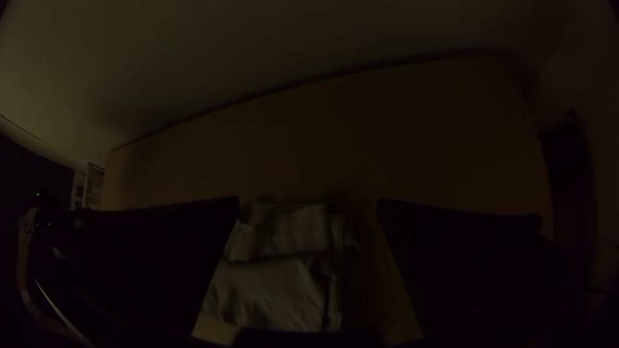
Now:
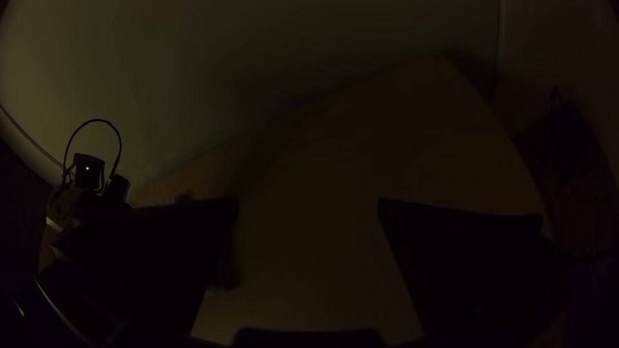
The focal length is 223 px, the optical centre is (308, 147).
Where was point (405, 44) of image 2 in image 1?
[465, 32]
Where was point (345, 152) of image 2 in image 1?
[371, 177]
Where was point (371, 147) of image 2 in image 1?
[407, 178]
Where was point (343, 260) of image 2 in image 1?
[351, 315]
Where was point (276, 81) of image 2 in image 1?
[278, 45]
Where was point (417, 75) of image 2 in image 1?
[475, 82]
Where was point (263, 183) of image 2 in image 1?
[251, 194]
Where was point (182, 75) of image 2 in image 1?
[140, 32]
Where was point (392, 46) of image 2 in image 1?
[451, 29]
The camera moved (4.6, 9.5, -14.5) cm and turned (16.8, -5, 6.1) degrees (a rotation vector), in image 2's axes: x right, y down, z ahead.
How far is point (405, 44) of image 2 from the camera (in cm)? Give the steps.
Match in image 1: (465, 32)
Lens distortion: too large to triangulate
Depth by eye ≈ 43.0 cm
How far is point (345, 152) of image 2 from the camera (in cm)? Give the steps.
Match in image 1: (371, 177)
Lens distortion: small
With the camera's turn undone = (371, 177) rotated by (-16.8, 5, -6.1) degrees = (406, 241)
Shift in y = 241 − 152 = 89 px
Pixels from centre = 241 − 147 = 94 px
Depth = (focal length × move down − pixels from centre × move ahead) / shift = (223 × 9.5 − 94 × (-14.5)) / 89 = (2118.5 − (-1363)) / 89 = 3481.5 / 89 = 39.1 cm
